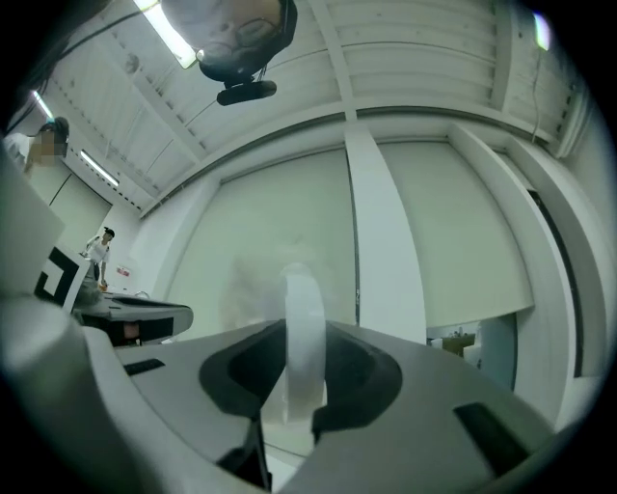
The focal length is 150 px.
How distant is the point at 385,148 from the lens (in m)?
1.028

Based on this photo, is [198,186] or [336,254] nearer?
[336,254]

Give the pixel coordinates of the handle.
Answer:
(304,289)

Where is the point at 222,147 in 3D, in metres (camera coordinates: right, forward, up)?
(-1.043, 1.466, 1.282)

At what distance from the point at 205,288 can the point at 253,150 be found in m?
1.531

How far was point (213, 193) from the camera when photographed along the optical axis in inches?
66.92

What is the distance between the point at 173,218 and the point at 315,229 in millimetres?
1976

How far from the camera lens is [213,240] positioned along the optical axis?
1.201m

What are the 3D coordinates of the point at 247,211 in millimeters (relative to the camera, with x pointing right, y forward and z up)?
(-510, 1212, 328)

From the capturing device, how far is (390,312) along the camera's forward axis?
391mm

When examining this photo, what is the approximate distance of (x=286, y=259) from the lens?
84.5 cm

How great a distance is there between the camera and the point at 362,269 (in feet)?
1.640

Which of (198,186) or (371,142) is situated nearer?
(371,142)

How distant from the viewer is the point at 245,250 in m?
0.996

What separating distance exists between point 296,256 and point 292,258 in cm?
2.5

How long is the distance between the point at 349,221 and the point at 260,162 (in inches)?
53.01

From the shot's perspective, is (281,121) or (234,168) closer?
(281,121)

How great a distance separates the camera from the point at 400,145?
98.7 cm
